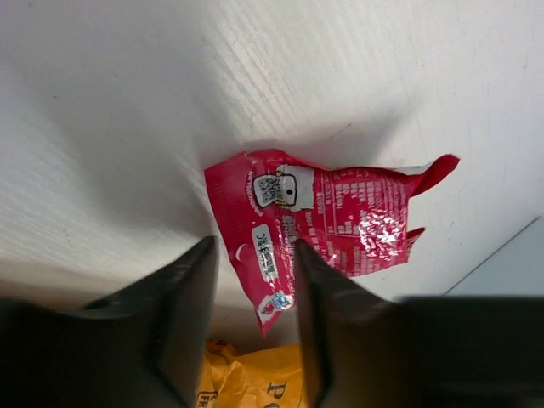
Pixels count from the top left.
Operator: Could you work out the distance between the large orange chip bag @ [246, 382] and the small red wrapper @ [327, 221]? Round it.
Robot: 10 centimeters
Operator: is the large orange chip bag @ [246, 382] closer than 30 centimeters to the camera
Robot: Yes
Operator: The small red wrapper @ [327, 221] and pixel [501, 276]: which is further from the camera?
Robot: Pixel [501, 276]
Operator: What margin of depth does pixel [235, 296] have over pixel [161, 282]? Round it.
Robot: 10 centimeters
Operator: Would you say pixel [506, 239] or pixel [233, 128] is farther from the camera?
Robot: Pixel [506, 239]
